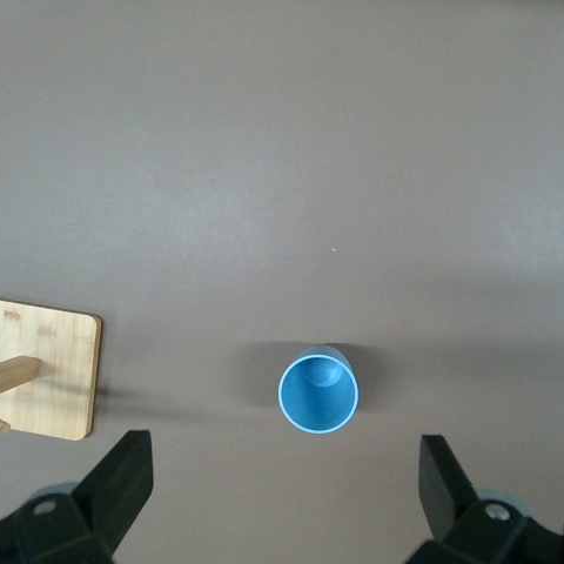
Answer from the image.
Operator: Along the approach vector, what's the offset from the TCP to the cup, in inches? Tell me briefly.
Robot: 14.5 inches from the fingertips.
Operator: left or right of the jaws: the cup
Tell me briefly.
Robot: From what I can see, right.
